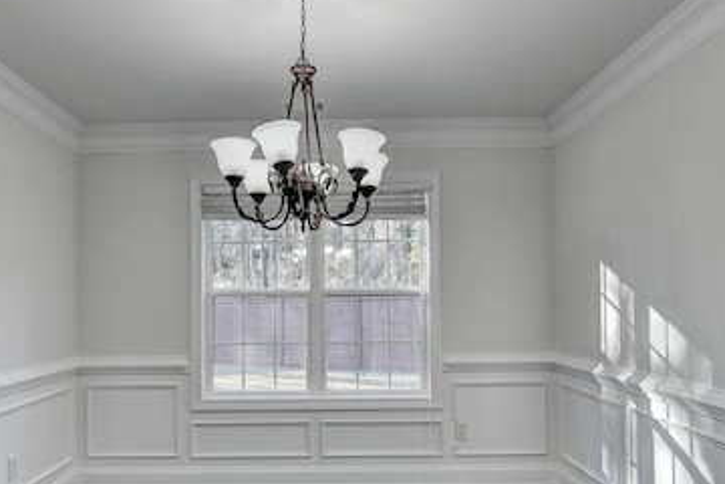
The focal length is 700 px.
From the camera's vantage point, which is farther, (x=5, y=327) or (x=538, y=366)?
(x=538, y=366)

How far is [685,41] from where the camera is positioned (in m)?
3.20

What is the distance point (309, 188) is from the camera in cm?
268

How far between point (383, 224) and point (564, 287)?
1.32m

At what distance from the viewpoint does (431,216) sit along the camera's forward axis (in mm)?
4914

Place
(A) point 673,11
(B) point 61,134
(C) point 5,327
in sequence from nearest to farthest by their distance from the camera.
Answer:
1. (A) point 673,11
2. (C) point 5,327
3. (B) point 61,134

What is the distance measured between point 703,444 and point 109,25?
3.17 metres

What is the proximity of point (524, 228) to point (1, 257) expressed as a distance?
10.8 ft

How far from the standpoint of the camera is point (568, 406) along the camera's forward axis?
4622 mm

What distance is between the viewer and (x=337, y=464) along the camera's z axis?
4757 millimetres

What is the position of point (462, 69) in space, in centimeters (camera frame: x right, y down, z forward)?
(53, -91, 388)

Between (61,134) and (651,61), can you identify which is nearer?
(651,61)

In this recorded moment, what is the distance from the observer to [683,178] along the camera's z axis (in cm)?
323

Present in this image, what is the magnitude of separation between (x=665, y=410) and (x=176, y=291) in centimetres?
317

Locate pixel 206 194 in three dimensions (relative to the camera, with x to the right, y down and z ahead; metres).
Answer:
(-1.09, -0.32, 4.89)

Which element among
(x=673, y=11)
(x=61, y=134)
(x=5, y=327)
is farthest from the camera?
(x=61, y=134)

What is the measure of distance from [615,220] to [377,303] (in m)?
1.74

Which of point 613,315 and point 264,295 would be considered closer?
point 613,315

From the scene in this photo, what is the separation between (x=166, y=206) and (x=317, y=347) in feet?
4.73

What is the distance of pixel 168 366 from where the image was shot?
477 cm

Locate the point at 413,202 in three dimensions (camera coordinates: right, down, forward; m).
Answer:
(0.35, -0.26, 4.93)

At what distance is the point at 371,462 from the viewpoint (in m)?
4.76

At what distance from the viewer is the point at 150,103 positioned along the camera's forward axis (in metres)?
4.40
